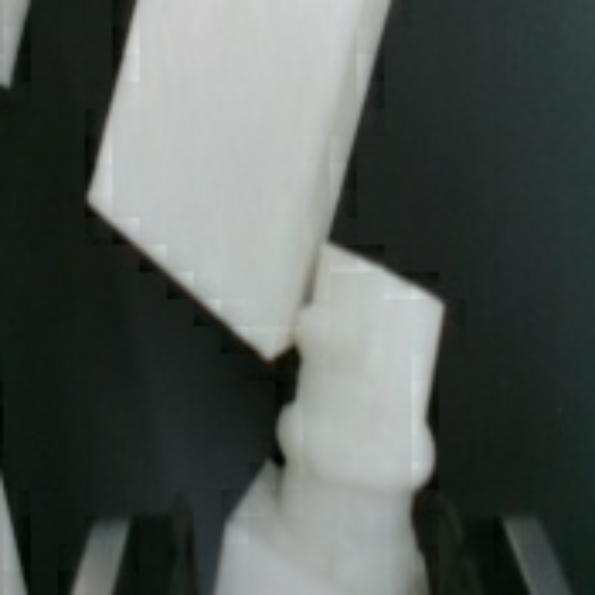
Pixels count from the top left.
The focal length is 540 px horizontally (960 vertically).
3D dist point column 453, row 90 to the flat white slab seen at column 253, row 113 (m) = 0.048
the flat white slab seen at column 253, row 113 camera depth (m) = 0.081
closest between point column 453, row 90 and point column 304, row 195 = point column 304, row 195
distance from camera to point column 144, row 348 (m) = 0.121
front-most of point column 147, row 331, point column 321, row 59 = point column 321, row 59
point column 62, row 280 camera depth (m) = 0.124
